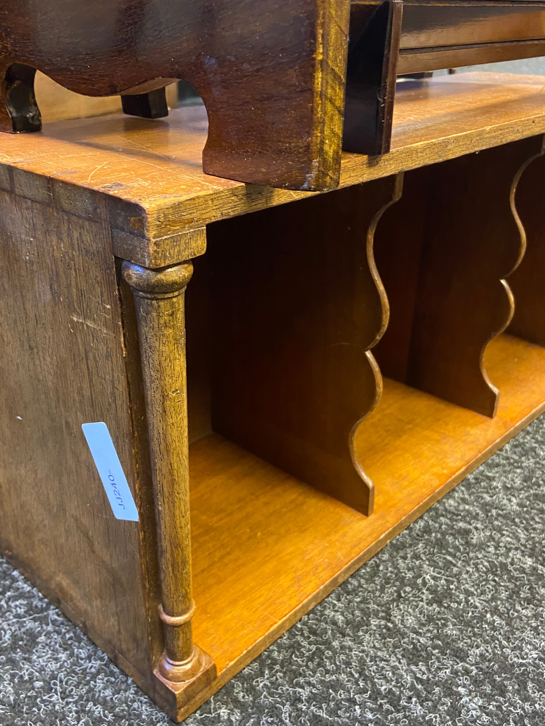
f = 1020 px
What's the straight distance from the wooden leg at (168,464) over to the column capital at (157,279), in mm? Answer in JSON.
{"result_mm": 115}
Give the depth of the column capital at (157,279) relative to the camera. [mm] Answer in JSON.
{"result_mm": 521}
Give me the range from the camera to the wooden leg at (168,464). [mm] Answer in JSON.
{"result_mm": 578}
